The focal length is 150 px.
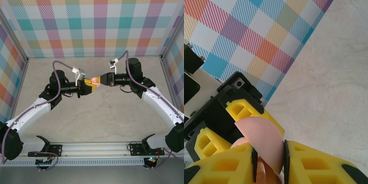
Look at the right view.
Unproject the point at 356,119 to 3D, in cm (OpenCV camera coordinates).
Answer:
(19.9, 6.9, 38.3)

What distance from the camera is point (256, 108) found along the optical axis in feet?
0.423

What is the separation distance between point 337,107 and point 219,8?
558mm

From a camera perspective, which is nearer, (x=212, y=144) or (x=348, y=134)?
(x=212, y=144)

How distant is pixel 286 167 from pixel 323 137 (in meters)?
0.390

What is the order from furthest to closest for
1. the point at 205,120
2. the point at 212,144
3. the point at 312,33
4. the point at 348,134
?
the point at 312,33 > the point at 348,134 > the point at 205,120 > the point at 212,144

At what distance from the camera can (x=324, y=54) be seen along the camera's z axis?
573 millimetres

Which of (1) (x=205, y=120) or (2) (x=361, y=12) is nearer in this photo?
(1) (x=205, y=120)

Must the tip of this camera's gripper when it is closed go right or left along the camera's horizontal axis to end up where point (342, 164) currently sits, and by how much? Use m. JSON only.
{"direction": "right", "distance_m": 0.031}

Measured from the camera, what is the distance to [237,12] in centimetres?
60.1

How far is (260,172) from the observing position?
92mm

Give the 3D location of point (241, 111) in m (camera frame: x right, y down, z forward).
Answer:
(-0.030, 0.017, 0.130)

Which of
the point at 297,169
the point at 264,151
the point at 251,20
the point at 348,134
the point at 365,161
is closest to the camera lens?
the point at 297,169

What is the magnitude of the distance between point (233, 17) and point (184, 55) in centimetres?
56.4

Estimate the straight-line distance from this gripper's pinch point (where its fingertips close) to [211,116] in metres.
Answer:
0.086

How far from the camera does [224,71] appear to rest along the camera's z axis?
0.671m

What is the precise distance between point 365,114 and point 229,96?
349mm

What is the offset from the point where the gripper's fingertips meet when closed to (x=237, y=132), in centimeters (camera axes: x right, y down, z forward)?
(-3.9, 1.0, 7.5)

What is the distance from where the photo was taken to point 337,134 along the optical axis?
40.5 cm

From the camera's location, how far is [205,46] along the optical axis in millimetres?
603

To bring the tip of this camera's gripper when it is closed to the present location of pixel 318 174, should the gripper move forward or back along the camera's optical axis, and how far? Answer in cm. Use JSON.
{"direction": "back", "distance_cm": 3.6}

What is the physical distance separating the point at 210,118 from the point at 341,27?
0.573m

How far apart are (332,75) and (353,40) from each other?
0.420ft

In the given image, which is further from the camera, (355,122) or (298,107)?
(298,107)

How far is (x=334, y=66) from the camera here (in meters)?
0.510

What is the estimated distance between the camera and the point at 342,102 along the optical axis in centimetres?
43.1

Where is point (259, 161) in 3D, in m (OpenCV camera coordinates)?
(-0.010, 0.043, 0.093)
